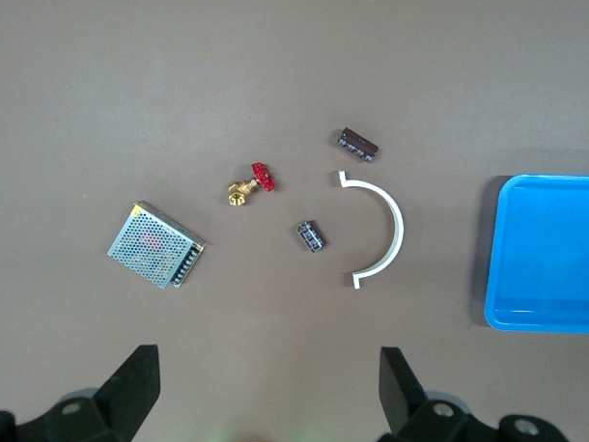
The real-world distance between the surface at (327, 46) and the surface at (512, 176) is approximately 36.7 centimetres.
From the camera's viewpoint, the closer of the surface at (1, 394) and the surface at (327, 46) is the surface at (327, 46).
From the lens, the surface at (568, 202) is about 62.1 centimetres away.
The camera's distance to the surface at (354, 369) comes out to 67.2 centimetres.
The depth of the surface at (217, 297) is 65.1 centimetres.
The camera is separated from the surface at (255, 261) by 64.0 centimetres.
